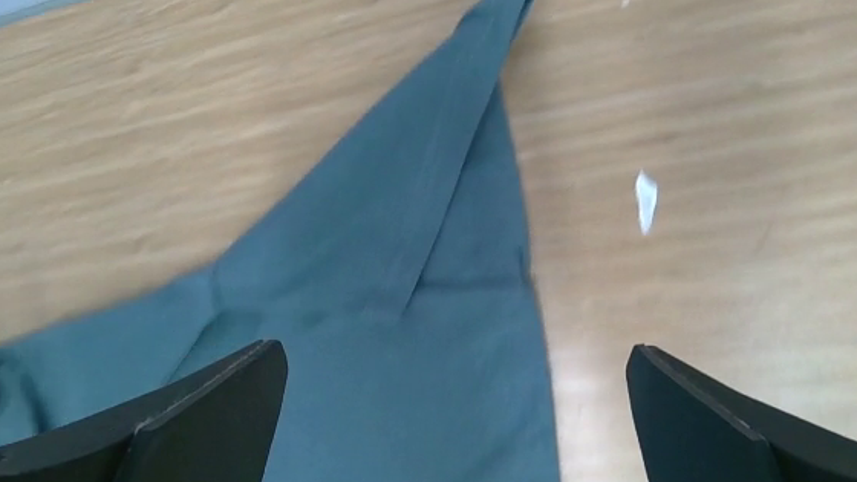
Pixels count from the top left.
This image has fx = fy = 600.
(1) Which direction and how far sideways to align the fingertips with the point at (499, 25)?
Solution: Estimate: 2 centimeters right.
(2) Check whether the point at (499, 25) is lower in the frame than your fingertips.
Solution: No.
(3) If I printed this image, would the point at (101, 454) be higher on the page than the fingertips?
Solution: No.
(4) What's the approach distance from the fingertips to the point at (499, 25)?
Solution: Close to 22 centimeters.
